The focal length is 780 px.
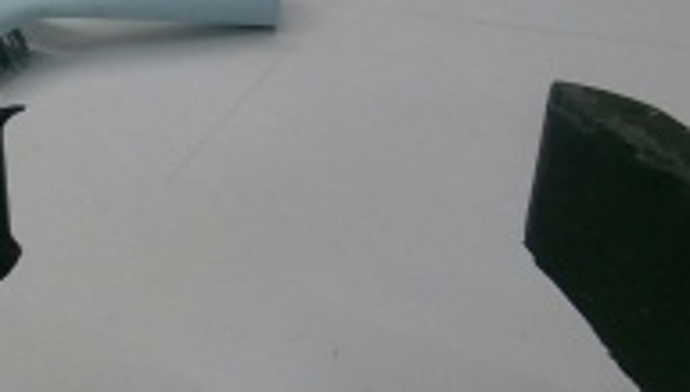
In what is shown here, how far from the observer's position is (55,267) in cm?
21.9

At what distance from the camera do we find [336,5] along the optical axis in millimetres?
338

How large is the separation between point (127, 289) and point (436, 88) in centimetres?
13.4

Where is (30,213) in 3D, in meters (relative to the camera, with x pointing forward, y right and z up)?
(0.237, -0.099, -0.006)

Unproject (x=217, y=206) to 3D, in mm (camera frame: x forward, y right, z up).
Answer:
(238, -39, -3)

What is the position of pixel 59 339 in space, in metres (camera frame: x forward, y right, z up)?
(0.200, -0.075, -0.038)

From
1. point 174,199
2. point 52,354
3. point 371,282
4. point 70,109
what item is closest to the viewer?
point 52,354

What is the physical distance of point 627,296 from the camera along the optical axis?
3.59 inches

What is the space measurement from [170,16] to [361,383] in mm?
181

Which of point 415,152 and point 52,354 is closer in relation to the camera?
point 52,354

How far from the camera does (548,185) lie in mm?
103

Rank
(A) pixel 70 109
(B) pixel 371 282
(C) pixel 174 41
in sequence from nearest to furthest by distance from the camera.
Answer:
(B) pixel 371 282
(A) pixel 70 109
(C) pixel 174 41

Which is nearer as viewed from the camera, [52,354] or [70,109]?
[52,354]

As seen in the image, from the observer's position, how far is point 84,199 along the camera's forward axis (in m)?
0.24

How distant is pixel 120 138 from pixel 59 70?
0.06 metres

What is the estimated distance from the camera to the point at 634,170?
3.46 inches

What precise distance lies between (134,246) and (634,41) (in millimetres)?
199

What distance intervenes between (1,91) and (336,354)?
0.18m

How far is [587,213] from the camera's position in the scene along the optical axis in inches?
3.79

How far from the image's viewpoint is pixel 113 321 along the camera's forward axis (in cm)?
20.4

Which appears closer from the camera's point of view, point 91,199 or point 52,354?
point 52,354

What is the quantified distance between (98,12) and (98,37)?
0.91 inches

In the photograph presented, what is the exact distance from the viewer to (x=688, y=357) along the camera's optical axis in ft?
0.27
